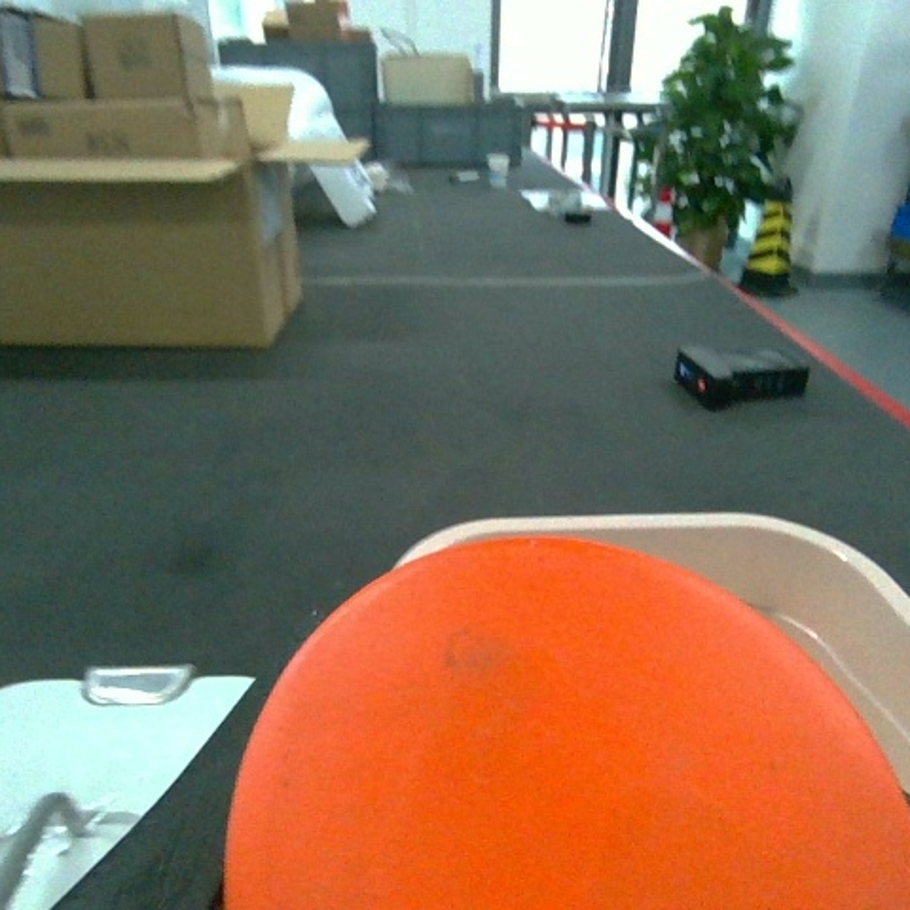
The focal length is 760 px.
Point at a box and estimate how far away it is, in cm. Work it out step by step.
Position in the image: (146, 55)
Endpoints: (88, 56), (209, 56)
Apparent size = 209 - 88 = 121 px
Physical size ≈ 14.8 cm
Distance from the camera = focal length * physical size / apparent size = 760 * 14.8 / 121 = 93.0 cm
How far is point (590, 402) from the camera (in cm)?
91.0
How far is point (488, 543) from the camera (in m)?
0.08
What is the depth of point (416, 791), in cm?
6.1
